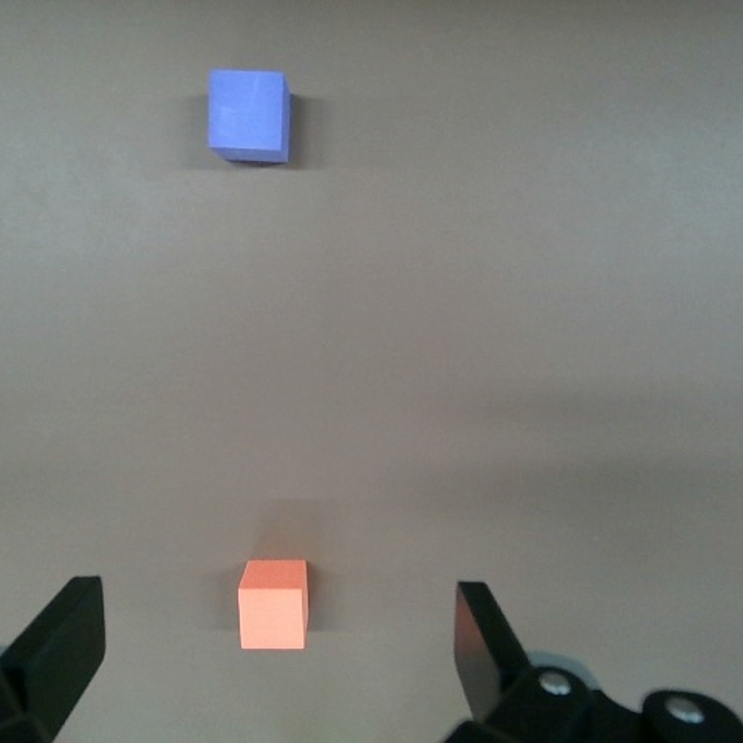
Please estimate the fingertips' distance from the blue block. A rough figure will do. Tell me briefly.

approx 42 cm

